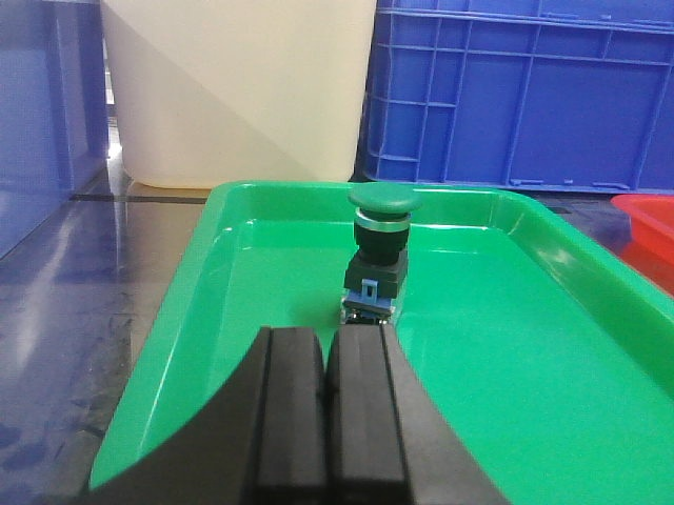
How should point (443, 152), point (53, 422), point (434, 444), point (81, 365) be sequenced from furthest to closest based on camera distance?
point (443, 152)
point (81, 365)
point (53, 422)
point (434, 444)

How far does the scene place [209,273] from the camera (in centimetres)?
29.1

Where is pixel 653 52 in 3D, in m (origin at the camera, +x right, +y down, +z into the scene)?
(0.308, -0.167, 0.490)

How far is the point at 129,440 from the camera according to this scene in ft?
0.552

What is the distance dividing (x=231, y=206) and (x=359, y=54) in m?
0.182

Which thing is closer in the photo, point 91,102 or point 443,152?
point 91,102

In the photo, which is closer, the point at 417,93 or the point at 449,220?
the point at 449,220

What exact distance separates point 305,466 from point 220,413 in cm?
1.5

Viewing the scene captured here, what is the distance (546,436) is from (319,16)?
347 mm

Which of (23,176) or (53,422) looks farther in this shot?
(23,176)

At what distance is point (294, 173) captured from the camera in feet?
1.586

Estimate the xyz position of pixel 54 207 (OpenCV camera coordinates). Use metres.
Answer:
(-0.211, -0.018, 0.411)

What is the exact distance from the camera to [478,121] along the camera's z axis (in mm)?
505

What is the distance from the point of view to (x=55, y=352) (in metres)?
0.251

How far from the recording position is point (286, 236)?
15.57 inches

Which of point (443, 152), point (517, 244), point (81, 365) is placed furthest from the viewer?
point (443, 152)

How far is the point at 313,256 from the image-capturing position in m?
0.368

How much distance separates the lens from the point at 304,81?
0.448 m

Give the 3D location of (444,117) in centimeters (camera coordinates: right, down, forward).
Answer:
(11.6, -10.9, 50.0)

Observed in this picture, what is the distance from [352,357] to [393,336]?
1.1 centimetres

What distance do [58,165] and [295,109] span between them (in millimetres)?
196

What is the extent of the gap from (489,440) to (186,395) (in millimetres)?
124

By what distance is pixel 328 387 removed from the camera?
90mm
